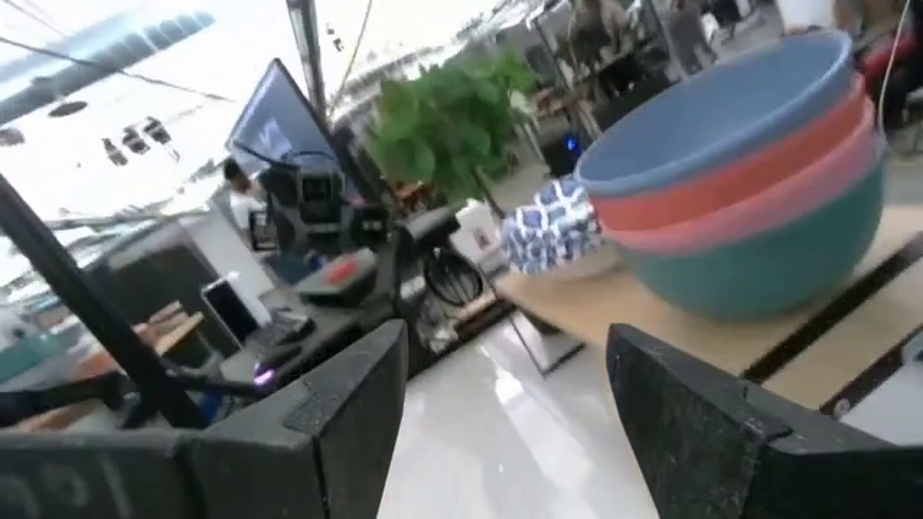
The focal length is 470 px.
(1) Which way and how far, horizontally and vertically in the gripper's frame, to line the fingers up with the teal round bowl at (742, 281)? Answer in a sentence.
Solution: Go 14.1 cm to the right and 4.3 cm down.
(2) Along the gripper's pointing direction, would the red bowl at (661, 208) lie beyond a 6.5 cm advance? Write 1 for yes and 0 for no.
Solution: 1
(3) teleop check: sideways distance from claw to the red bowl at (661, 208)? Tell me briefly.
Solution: Around 9.6 cm to the right.
